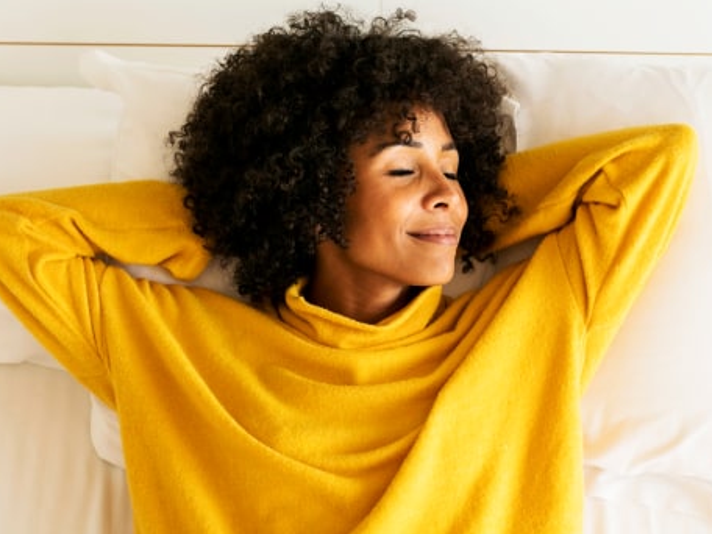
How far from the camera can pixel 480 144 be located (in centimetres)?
129

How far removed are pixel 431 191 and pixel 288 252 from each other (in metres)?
0.22

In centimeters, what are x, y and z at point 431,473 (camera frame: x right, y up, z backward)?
(8, -23, -109)

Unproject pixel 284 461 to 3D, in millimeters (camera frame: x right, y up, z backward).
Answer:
(-78, -213, -1099)

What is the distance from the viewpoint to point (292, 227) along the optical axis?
1.24 m

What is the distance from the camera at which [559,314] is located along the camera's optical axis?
1154 mm

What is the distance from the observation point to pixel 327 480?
1093 millimetres

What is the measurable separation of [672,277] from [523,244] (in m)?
0.20

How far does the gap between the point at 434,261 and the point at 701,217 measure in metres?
0.33

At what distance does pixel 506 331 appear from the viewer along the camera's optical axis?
1.15 m

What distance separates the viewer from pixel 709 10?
4.93 feet

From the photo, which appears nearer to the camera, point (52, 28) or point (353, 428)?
point (353, 428)

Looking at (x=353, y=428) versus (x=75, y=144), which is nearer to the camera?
(x=353, y=428)

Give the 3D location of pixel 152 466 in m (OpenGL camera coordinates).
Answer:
(-0.24, -0.23, -1.16)

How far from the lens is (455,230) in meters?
1.15

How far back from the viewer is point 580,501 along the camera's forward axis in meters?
1.10

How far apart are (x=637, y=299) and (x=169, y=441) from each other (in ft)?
1.89

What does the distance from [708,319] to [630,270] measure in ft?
0.37

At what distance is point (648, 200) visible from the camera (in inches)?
45.1

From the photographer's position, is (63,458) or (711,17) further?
(711,17)

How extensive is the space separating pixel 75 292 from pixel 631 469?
27.9 inches
